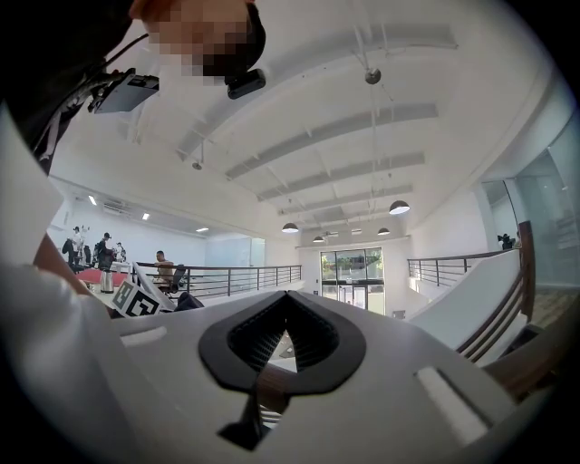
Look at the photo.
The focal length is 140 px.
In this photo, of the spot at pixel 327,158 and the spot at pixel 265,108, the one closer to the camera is the spot at pixel 265,108.
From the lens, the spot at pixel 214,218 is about 3.08 m away.
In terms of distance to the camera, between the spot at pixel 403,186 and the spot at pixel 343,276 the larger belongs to the spot at pixel 343,276.
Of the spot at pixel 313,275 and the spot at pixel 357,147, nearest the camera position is the spot at pixel 357,147.
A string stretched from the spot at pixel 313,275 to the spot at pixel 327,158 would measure 5.28 m.
